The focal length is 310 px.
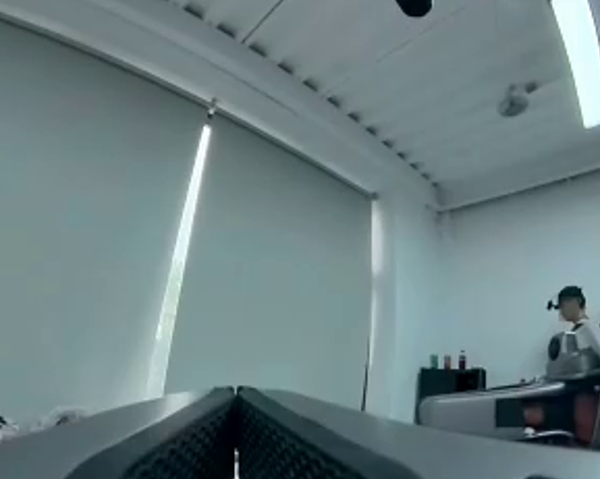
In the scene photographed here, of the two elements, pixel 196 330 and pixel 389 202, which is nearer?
pixel 196 330

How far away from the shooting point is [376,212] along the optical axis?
2907 millimetres

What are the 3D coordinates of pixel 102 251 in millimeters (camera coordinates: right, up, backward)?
(-923, -66, -1289)

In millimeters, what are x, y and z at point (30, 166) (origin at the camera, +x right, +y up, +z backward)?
(-1228, 340, -1088)

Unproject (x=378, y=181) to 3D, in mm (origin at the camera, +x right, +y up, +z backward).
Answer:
(708, 510, -2798)

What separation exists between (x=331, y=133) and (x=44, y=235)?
1982mm

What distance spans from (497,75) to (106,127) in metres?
2.490

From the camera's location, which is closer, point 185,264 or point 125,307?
point 125,307

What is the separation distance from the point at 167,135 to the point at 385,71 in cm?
149.4

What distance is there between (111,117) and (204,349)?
1.364m

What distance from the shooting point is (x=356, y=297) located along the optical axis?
2.502 meters

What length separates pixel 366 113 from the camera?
7.842 feet

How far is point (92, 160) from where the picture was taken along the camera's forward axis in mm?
1312

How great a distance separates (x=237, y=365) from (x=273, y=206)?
1.033 m

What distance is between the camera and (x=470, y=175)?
3.073 meters

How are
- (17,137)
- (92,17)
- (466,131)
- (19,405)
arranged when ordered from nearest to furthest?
1. (19,405)
2. (17,137)
3. (92,17)
4. (466,131)

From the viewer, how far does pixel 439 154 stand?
2.817 metres

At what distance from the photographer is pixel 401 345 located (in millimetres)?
2476

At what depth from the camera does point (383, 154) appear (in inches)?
104.64

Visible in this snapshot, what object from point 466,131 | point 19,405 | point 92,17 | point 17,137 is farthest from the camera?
point 466,131

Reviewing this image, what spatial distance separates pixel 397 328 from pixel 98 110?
100.35 inches

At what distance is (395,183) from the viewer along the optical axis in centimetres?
285.7

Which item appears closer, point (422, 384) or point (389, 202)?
point (422, 384)
